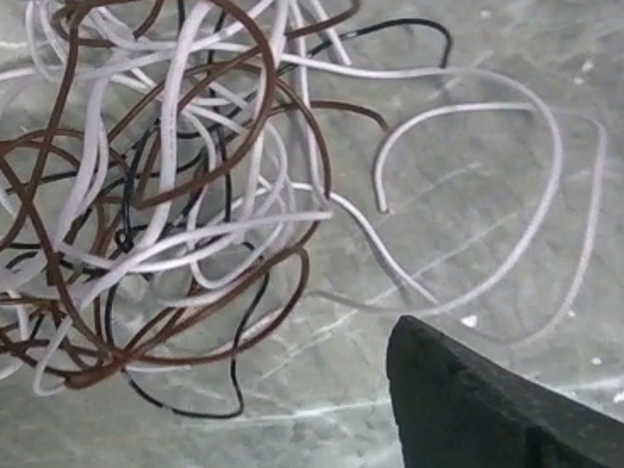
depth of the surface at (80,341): 9 inches
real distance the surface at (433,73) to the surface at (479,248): 2 inches
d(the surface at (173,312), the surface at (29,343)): 2 inches
